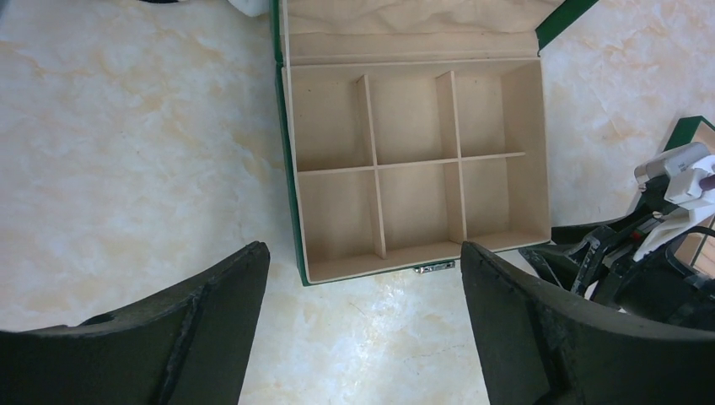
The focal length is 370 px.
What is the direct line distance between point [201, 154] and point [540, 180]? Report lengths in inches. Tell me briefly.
Just about 11.9 inches.
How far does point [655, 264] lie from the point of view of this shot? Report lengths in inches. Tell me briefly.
Roughly 10.8 inches from the viewpoint.
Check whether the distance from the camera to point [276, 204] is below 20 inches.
Yep.
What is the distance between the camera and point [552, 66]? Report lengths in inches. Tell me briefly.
15.3 inches from the camera.
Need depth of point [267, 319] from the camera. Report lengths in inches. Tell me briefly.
Estimated at 13.2 inches.
